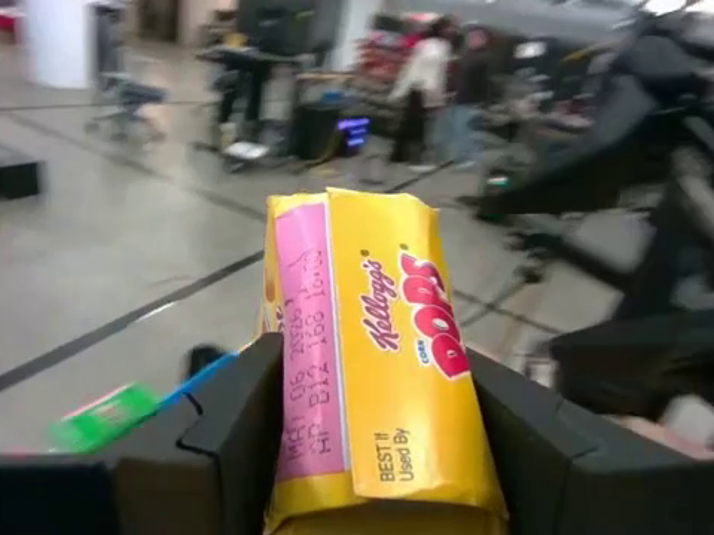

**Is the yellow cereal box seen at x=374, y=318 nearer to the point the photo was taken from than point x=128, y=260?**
yes

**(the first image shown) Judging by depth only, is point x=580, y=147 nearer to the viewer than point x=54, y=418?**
yes

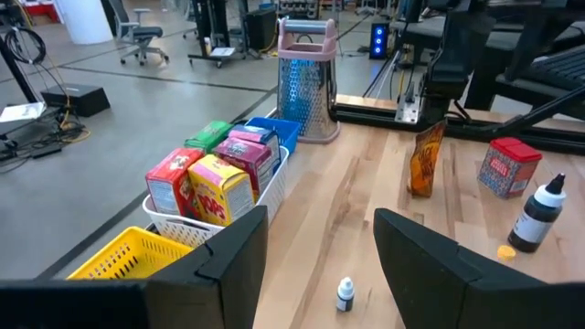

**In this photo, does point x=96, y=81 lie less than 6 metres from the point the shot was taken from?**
yes

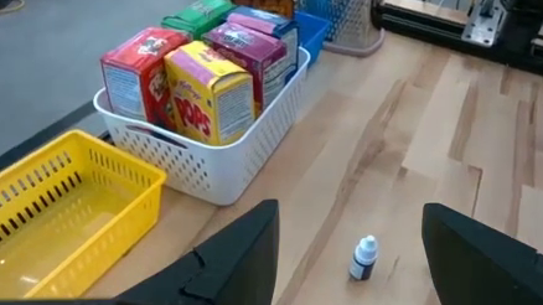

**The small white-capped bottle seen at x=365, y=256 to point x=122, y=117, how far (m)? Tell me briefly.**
The distance is about 0.23 metres.

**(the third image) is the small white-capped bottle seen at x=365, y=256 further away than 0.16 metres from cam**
yes

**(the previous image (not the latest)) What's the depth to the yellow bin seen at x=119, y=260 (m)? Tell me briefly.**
Close to 0.37 metres.

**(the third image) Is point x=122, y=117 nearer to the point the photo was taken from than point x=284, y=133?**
yes

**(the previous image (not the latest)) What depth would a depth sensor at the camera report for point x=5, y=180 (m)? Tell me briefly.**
2.04 metres or so.

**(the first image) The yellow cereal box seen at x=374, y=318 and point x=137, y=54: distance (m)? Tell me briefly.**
~6.36 metres

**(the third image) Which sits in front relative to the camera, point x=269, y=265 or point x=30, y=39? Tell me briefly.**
Point x=269, y=265 is the nearer one.

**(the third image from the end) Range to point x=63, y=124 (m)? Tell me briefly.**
Roughly 4.17 metres from the viewpoint.

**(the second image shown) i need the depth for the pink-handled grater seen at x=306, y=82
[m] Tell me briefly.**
It's roughly 0.62 metres from the lens.

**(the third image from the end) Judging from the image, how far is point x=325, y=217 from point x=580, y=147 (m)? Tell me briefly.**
Best guess: 0.17 metres.

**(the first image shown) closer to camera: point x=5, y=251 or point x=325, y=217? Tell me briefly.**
That's point x=325, y=217.

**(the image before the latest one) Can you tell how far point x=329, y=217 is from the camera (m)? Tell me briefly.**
Depth: 0.47 metres.

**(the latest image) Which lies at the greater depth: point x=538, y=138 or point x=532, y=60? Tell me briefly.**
The more distant is point x=532, y=60.

